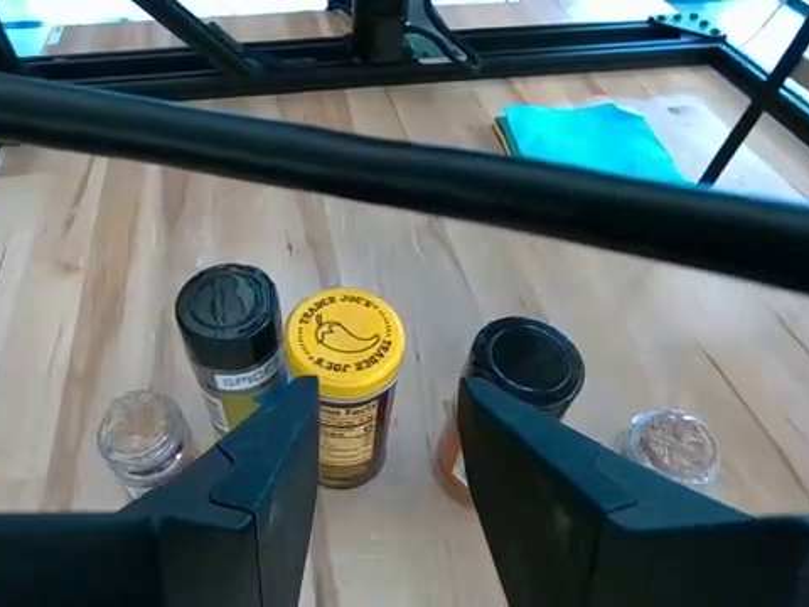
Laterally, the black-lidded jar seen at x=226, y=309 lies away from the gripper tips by 5.8 centimeters to the left.
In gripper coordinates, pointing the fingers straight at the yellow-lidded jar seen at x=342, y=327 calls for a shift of 1.0 centimeters to the left and 2.9 centimeters down.
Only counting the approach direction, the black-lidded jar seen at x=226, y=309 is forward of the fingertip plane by 11.7 centimeters.
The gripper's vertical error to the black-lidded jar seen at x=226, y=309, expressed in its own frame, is 2.5 centimeters down.
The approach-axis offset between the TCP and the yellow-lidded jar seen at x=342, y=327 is 10.6 centimeters.
